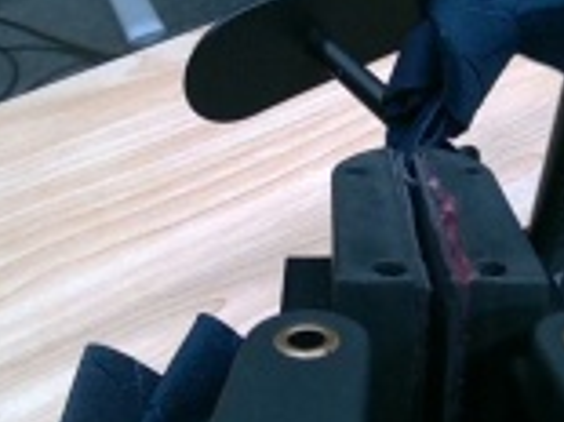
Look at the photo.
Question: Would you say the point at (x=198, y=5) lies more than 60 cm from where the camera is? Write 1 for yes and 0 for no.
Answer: 1

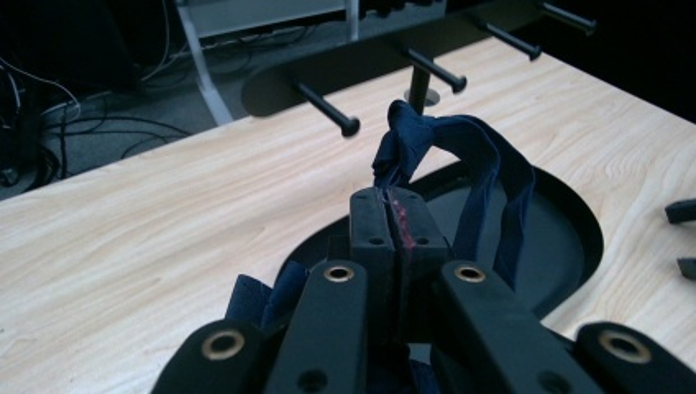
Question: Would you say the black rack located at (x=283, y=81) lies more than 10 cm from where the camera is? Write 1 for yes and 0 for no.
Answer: 1

